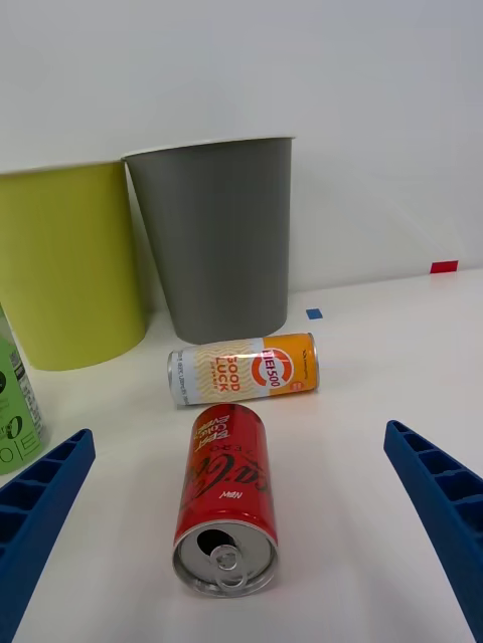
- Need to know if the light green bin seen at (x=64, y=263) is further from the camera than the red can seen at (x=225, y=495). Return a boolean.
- True
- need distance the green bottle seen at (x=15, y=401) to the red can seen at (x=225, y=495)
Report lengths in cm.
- 20.2 cm.
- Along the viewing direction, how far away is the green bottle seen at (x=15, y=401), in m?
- 0.306 m.
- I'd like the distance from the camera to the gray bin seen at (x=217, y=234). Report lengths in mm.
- 429 mm.
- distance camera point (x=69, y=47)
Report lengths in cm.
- 48.4 cm.
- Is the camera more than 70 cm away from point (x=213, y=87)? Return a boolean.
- False
